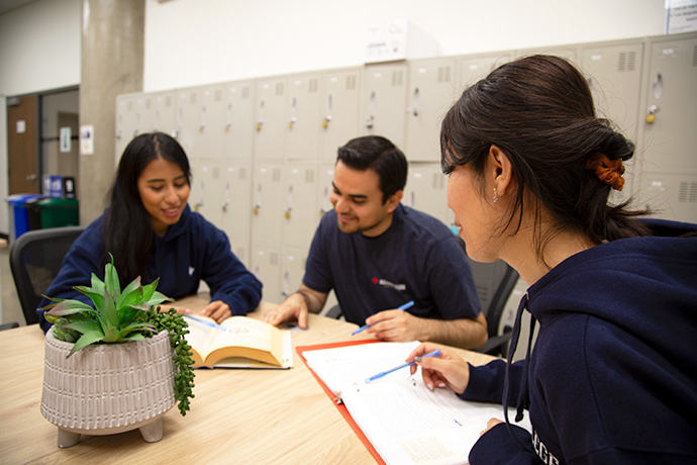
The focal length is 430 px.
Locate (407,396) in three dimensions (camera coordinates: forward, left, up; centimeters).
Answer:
(90, -12, -34)

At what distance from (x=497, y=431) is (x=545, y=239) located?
1.02 feet

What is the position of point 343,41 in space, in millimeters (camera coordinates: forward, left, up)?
(3723, 39, 1631)

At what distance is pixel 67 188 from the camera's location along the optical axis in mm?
5836

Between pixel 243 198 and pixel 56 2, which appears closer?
pixel 243 198

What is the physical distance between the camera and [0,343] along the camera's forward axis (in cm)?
112

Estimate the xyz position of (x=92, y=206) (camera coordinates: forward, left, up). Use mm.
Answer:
(4746, 2796, 281)

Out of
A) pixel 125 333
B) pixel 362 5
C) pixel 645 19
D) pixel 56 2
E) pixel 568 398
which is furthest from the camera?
pixel 56 2

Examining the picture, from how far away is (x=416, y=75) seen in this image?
284 cm

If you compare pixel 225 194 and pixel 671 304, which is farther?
pixel 225 194

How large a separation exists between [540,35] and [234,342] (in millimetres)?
2853

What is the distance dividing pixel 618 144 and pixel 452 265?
36.9 inches

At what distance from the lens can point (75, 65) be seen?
18.6ft

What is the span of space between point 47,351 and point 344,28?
362 cm

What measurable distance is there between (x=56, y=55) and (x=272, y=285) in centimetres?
491

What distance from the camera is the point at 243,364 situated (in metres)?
1.05

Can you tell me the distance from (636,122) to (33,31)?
7.15m

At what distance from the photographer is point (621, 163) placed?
0.63 meters

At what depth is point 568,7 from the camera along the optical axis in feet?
9.14

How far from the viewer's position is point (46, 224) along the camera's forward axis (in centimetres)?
480

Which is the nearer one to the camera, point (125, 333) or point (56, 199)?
point (125, 333)

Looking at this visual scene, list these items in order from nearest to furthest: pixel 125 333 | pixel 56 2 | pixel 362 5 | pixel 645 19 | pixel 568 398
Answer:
pixel 568 398 < pixel 125 333 < pixel 645 19 < pixel 362 5 < pixel 56 2

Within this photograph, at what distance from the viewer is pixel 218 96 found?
387 centimetres
